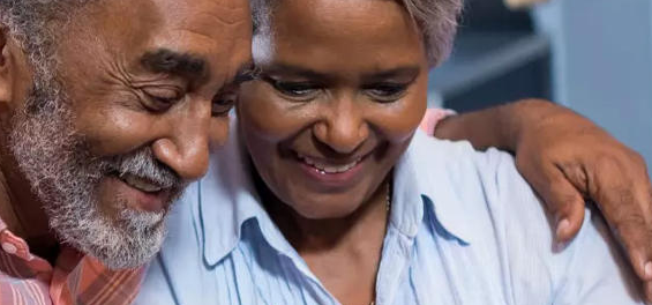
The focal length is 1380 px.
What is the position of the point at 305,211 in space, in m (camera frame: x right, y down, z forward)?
(-0.02, 0.07, 1.64)

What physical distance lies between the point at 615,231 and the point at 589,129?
0.17 metres

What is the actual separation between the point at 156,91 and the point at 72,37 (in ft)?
0.33

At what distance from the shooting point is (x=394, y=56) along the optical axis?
1.56 meters

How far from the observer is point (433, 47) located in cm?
167

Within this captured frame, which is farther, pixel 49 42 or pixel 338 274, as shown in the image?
pixel 338 274

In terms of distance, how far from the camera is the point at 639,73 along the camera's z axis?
3.05 meters

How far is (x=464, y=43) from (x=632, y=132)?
0.97 metres

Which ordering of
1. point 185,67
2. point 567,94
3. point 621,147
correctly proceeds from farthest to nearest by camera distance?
point 567,94, point 621,147, point 185,67

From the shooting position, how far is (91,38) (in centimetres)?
138

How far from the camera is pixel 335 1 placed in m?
1.54

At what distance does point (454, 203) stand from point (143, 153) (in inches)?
17.9

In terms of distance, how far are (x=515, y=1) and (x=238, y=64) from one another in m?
1.97

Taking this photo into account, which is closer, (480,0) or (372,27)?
(372,27)

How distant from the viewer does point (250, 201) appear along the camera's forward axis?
165 cm

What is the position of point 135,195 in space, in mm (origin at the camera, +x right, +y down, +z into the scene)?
(-194, 44, 1407)

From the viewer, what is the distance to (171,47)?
53.8 inches

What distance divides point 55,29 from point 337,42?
0.32 meters

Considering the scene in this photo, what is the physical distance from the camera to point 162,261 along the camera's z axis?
1.58 m

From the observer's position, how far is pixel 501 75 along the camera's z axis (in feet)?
12.7

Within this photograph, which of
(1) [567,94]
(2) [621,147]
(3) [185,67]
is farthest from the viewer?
(1) [567,94]

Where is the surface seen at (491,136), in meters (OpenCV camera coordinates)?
(0.22, -0.02, 1.81)

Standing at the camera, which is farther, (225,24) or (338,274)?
(338,274)
